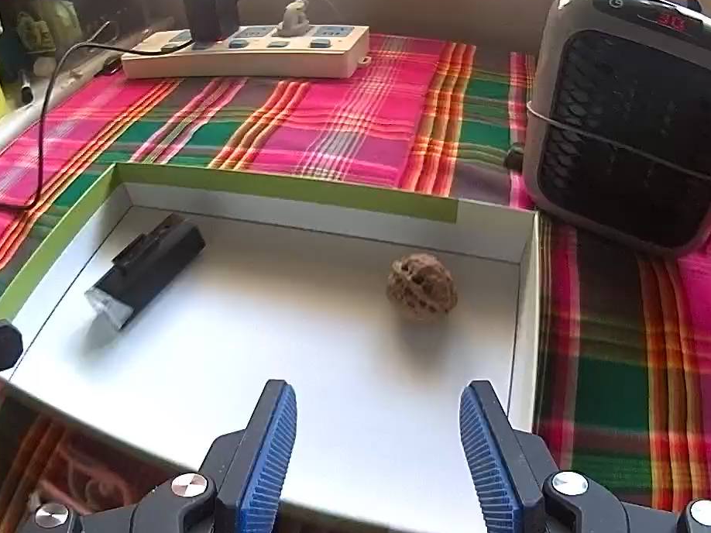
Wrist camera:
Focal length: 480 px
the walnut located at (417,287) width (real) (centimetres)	3
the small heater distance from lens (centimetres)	18
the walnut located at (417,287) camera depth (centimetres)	20
